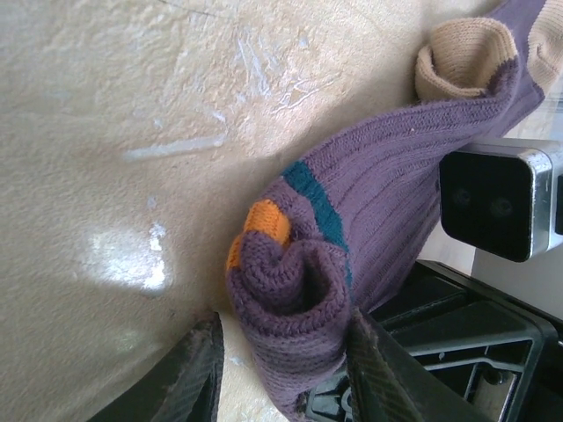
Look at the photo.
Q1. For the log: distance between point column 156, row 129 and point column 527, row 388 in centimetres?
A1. Approximately 14.8cm

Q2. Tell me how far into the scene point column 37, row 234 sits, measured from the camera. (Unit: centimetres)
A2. Approximately 6.1cm

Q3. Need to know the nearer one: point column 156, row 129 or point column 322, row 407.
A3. Point column 156, row 129

